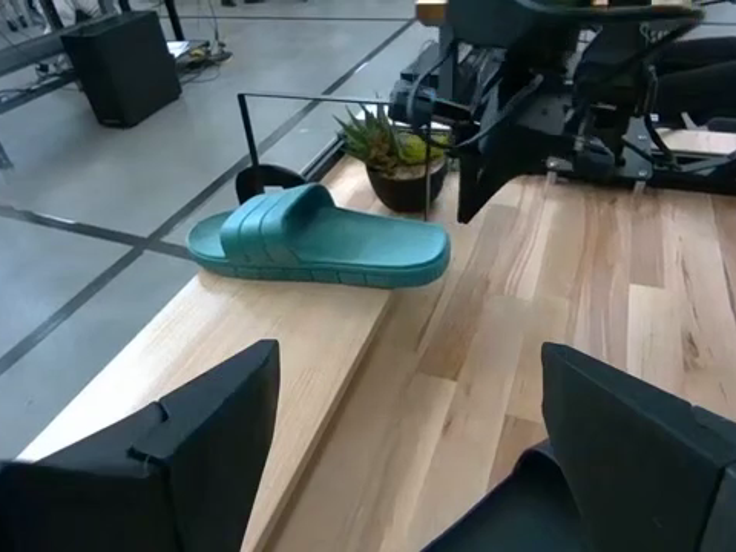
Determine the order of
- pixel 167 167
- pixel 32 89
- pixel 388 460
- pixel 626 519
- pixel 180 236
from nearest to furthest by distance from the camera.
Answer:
1. pixel 626 519
2. pixel 388 460
3. pixel 180 236
4. pixel 167 167
5. pixel 32 89

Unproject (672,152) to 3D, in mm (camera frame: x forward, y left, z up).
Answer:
(658, -408, 166)

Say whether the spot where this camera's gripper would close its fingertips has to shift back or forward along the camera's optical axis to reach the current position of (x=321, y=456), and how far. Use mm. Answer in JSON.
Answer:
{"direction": "forward", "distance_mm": 275}

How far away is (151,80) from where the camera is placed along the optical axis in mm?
3329

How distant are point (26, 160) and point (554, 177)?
11.016 ft

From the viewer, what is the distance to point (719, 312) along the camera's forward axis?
465 millimetres

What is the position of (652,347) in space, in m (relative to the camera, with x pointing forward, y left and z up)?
(0.440, -0.255, -0.064)

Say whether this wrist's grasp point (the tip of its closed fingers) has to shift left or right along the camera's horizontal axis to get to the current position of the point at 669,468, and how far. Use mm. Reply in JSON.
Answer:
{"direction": "right", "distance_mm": 29}

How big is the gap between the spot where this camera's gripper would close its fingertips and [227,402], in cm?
4.7

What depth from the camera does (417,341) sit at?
46.9 centimetres

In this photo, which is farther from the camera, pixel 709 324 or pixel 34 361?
pixel 34 361

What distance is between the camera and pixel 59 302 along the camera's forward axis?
6.408 ft

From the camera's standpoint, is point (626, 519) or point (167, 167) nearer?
point (626, 519)

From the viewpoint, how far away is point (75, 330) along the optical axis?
71.45 inches

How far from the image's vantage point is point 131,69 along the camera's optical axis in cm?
317.9

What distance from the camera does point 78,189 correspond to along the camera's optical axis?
267.6 cm

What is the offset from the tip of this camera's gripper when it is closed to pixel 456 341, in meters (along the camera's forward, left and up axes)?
(0.356, -0.071, -0.041)

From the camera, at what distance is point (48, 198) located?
2627 mm

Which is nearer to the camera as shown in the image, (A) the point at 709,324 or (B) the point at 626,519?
(B) the point at 626,519

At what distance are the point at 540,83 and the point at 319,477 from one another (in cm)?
33.4

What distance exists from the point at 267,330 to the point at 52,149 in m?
3.381

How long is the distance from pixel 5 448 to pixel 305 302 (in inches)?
58.95

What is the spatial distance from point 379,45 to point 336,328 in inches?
168.71

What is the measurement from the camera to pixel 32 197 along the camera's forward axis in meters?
2.656

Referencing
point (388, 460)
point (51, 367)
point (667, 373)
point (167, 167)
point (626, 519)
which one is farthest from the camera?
point (167, 167)

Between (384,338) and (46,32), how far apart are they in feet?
12.426

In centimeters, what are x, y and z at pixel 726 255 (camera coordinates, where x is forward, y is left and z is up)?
(52.6, -38.5, 2.2)
